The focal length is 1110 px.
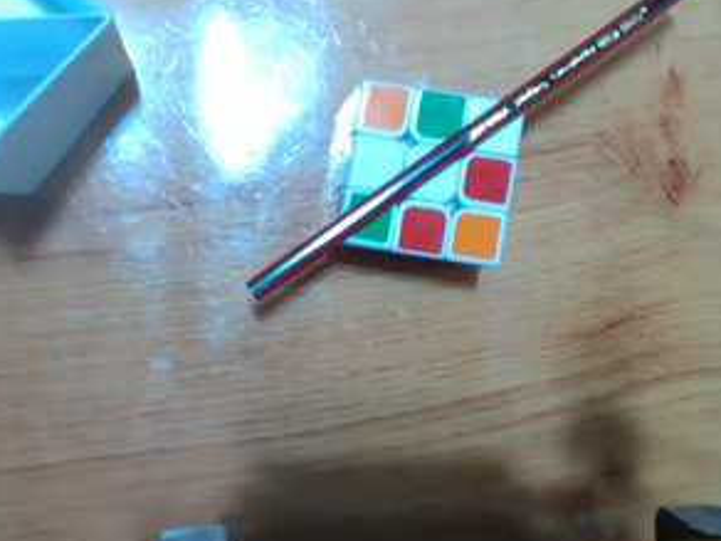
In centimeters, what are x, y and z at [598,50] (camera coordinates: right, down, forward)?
(7.7, -7.2, 37.7)

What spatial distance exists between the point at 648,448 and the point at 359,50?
18.7cm

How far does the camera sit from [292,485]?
426mm

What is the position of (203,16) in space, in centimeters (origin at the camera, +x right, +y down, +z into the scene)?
(-5.9, -9.6, 42.0)

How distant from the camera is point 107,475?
0.42 metres

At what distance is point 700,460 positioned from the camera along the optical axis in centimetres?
44.3

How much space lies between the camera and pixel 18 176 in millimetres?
370

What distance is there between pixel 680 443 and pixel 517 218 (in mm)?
106

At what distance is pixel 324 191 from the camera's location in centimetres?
42.6

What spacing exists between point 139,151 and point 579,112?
16.7 cm

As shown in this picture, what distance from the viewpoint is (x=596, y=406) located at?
1.438ft

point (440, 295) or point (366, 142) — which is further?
point (440, 295)

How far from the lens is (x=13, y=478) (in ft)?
1.36

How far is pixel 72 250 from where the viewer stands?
0.42 metres

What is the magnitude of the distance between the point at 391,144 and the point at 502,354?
0.10 m

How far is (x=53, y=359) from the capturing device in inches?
16.36

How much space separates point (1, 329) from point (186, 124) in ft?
0.34

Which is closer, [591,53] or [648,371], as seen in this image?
[591,53]

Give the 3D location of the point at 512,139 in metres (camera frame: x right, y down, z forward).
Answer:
(0.050, -0.043, 0.376)

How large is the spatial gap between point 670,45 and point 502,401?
0.486 feet

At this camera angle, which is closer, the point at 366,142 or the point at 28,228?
the point at 366,142
